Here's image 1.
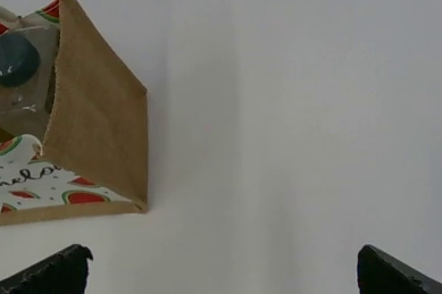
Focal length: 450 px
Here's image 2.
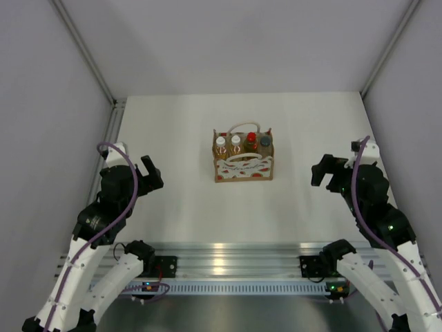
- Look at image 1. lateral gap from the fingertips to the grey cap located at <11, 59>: 13.8 centimetres left
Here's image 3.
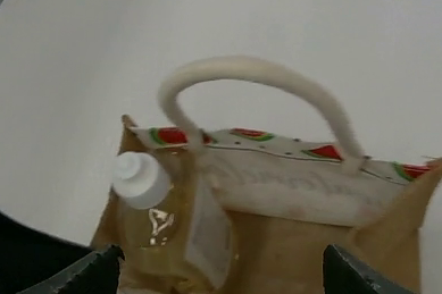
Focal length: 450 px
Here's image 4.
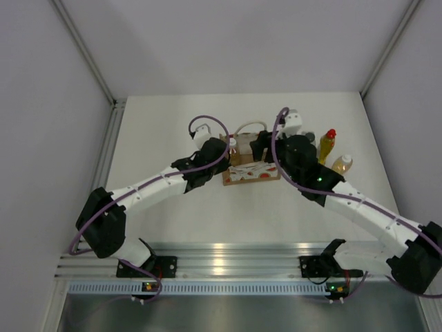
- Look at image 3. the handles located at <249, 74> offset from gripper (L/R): 1.2 centimetres right
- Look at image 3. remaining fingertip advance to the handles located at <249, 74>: 7.9 centimetres
